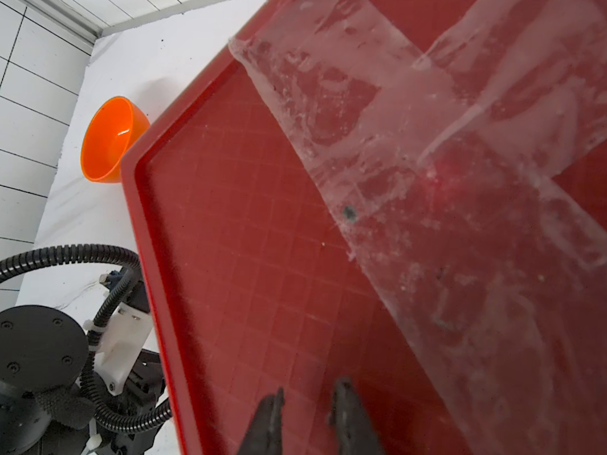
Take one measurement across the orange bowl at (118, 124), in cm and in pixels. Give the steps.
Real size ≈ 11.0 cm
Edges: (89, 179), (131, 103)
Size in pixels = √((131 − 89)² + (179 − 103)²) = 87 px
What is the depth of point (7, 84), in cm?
64.7
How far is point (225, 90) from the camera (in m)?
0.140
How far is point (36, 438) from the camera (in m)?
0.233
